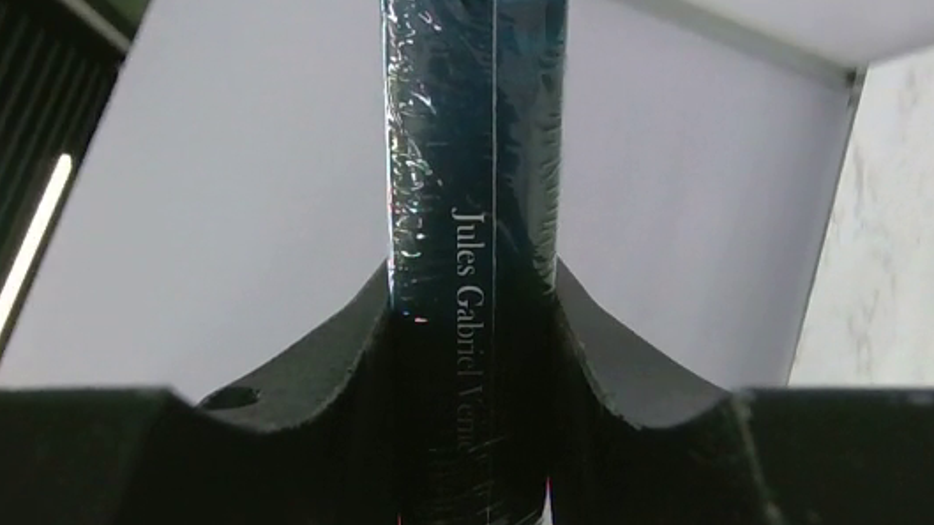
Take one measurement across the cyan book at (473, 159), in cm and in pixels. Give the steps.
True span ≈ 2.6 cm
Edge pixels: (387, 159), (558, 159)
Span in pixels = 558 - 387 = 171 px
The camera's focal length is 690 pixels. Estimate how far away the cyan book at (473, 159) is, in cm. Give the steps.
Depth = focal length × true span / span in pixels = 690 × 2.6 / 171 = 10.5 cm
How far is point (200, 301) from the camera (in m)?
0.84
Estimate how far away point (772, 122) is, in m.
1.01
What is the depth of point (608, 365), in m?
0.08
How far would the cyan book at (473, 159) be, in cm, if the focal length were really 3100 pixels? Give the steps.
Depth = focal length × true span / span in pixels = 3100 × 2.6 / 171 = 47.1 cm
